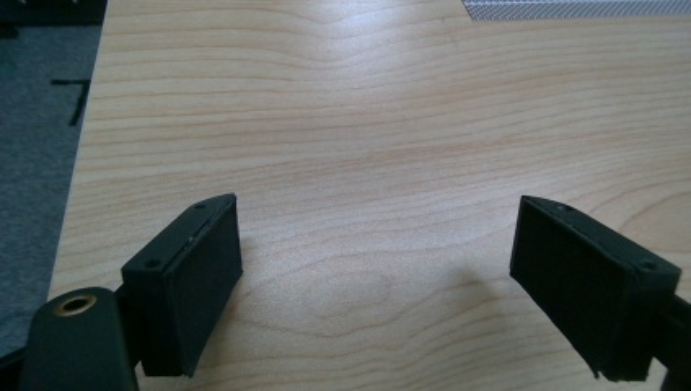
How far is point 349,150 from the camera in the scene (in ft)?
0.417

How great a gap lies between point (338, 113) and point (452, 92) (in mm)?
49

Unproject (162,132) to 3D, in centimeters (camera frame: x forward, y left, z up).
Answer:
(12.3, 6.4, 2.2)

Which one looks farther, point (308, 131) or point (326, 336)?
point (308, 131)

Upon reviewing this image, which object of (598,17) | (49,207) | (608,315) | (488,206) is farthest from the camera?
(49,207)

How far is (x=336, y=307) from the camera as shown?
101 mm

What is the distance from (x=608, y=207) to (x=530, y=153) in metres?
0.032

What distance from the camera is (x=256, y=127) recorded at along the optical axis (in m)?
0.128

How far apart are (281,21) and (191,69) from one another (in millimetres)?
46

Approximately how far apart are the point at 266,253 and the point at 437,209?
0.058 meters

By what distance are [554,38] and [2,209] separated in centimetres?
96.4

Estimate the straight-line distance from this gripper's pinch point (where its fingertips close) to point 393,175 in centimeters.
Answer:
1.9

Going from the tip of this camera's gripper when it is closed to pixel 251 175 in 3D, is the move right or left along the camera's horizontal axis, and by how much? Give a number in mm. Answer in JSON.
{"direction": "left", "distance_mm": 41}

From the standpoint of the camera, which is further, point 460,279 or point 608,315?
point 460,279

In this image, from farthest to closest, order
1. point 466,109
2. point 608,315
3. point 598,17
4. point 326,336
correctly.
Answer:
point 598,17 > point 466,109 > point 326,336 > point 608,315

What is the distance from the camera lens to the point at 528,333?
102 millimetres

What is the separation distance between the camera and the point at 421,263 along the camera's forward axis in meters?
0.109

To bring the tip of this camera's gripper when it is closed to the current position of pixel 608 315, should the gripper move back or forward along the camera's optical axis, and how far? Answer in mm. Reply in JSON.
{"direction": "back", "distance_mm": 48}

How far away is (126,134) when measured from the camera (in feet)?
0.398

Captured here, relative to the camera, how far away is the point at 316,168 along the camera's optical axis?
122mm

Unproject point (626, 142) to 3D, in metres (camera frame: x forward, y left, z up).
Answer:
(0.142, -0.113, 0.022)

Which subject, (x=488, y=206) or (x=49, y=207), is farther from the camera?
(x=49, y=207)

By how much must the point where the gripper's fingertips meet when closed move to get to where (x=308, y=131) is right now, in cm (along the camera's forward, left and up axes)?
(1.6, 2.3, 3.1)

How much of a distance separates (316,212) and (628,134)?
5.20 inches

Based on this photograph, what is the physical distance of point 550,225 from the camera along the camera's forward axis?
8.0cm

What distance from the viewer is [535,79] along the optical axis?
0.154 metres

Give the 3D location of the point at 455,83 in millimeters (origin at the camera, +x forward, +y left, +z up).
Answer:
(148, -46, 47)
